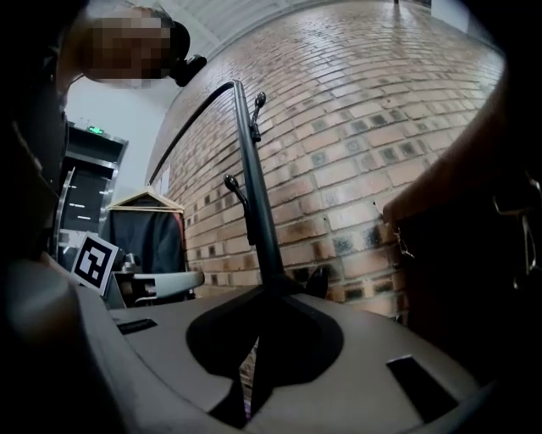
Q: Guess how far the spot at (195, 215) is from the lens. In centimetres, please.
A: About 61.3 cm
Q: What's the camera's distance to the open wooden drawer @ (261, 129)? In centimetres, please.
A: Open wooden drawer not found
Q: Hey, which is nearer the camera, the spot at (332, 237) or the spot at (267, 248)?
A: The spot at (267, 248)
